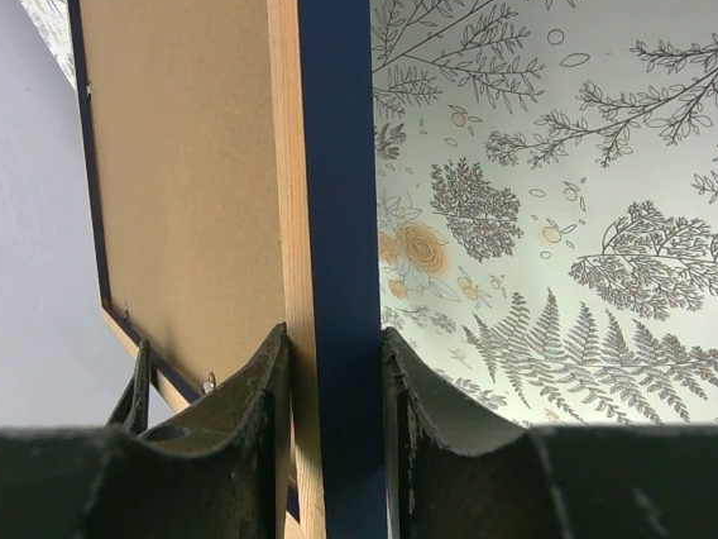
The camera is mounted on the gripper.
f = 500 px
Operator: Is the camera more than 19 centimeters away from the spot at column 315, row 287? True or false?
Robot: false
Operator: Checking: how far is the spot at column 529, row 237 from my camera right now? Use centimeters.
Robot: 25.5 centimeters
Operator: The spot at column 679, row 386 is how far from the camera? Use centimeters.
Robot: 23.8 centimeters
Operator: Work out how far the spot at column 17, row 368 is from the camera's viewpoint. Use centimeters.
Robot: 75.3 centimeters
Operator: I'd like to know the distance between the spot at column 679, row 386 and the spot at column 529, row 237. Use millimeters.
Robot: 100 millimeters
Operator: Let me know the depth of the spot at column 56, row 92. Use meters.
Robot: 0.744 meters
